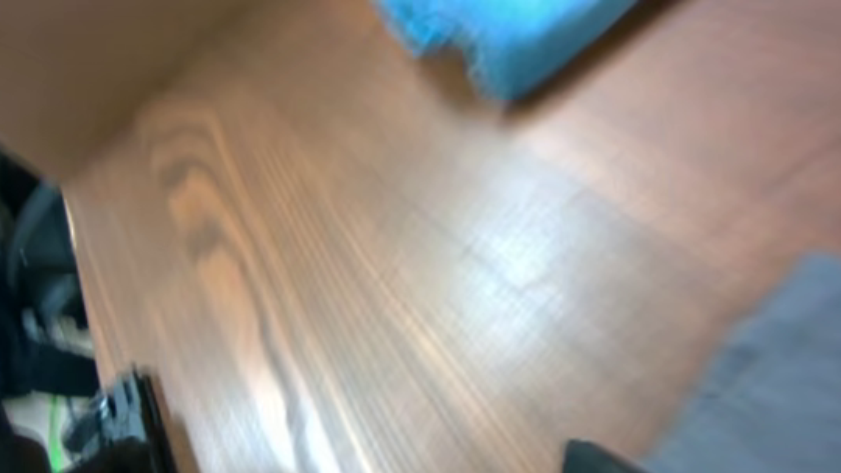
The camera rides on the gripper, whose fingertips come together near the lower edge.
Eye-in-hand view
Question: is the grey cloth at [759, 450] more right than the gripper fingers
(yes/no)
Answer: Yes.

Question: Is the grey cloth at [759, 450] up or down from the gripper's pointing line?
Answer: down

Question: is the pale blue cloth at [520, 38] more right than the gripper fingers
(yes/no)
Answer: Yes.

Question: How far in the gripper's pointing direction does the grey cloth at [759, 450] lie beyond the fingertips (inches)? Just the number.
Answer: 4.0

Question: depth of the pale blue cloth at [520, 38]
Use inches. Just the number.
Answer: 13.4

